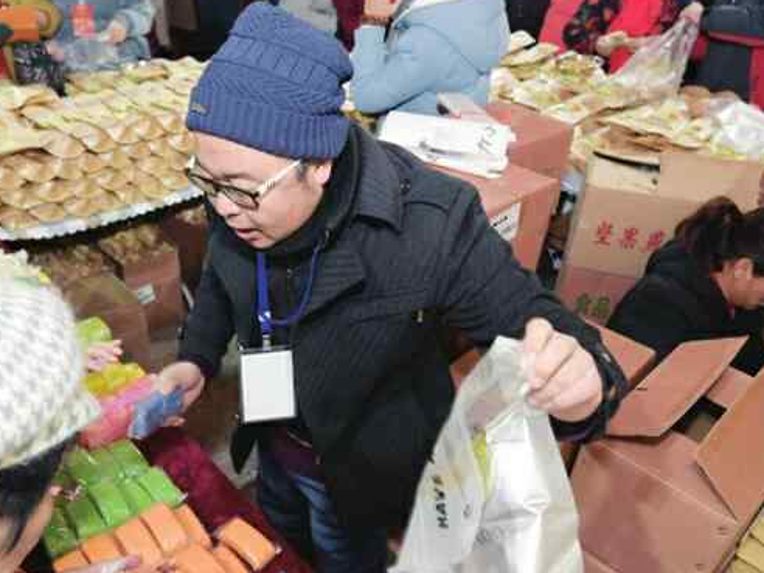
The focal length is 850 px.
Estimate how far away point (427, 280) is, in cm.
111.2
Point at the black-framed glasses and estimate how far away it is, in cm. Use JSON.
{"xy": [233, 190], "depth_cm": 104.2}
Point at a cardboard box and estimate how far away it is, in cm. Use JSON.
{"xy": [685, 479], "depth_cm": 119.3}
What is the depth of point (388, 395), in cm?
122.5
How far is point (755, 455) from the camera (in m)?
1.20
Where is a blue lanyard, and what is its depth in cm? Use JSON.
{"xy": [266, 297], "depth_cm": 118.0}
